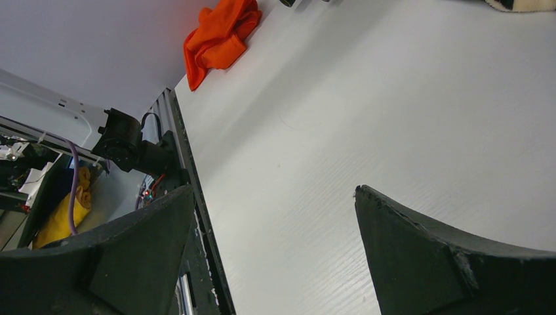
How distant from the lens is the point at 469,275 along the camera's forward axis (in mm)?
62

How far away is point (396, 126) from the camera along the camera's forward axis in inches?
11.84

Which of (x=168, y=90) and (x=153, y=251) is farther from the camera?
(x=168, y=90)

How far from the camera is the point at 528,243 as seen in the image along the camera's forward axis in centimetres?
19.8

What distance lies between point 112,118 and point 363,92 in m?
0.426

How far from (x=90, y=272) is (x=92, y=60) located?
80.5 centimetres

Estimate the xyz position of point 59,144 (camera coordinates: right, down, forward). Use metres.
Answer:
(-0.529, -0.034, 0.686)

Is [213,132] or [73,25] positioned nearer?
[213,132]

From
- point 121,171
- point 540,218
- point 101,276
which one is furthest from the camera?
point 121,171

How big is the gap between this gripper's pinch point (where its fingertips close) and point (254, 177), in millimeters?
266

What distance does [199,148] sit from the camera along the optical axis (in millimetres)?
550

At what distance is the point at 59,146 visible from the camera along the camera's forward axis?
68.8cm

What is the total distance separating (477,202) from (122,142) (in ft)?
1.670

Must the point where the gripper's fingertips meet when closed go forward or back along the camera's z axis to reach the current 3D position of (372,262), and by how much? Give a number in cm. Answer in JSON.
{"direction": "back", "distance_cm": 2.6}

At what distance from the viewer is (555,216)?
195 mm

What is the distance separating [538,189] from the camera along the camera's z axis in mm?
206

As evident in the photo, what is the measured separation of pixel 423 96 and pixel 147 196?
518 millimetres

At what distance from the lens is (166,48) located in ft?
2.460

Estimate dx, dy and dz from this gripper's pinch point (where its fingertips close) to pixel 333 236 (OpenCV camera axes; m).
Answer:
(0.061, 0.065, 0.146)

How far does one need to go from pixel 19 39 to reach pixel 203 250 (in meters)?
0.643

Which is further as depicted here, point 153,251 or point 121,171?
point 121,171

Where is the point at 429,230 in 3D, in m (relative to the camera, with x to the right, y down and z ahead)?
(0.046, 0.022, 0.086)

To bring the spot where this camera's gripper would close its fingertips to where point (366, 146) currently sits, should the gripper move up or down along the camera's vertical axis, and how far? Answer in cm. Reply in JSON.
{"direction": "up", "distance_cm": 3.1}

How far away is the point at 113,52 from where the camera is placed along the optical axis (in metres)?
0.707

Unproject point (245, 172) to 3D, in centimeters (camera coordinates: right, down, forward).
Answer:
(-4.7, 2.1, 43.1)

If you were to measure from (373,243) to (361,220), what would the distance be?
18mm

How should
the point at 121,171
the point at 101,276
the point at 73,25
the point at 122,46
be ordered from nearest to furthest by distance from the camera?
the point at 101,276, the point at 73,25, the point at 122,46, the point at 121,171
